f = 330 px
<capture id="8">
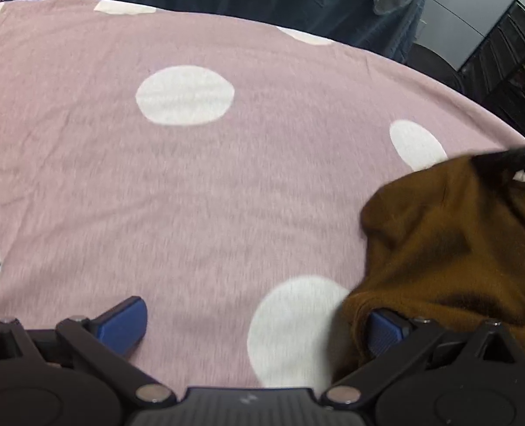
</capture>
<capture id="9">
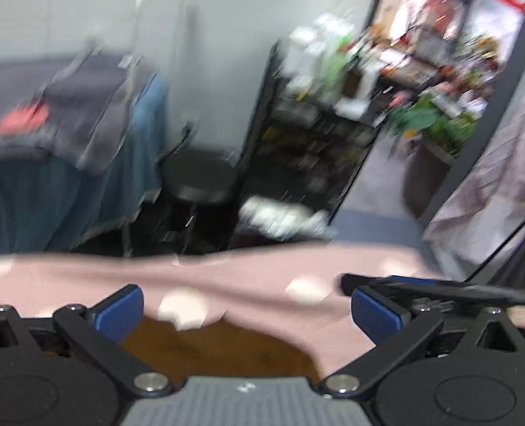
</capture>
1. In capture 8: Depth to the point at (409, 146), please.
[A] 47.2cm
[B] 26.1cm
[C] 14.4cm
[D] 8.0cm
B
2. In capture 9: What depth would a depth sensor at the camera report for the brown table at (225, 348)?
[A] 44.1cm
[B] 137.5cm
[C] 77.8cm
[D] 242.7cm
A
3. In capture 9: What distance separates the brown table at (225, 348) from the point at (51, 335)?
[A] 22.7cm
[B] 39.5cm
B
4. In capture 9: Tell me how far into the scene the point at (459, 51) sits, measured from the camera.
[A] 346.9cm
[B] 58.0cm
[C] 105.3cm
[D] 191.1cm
A
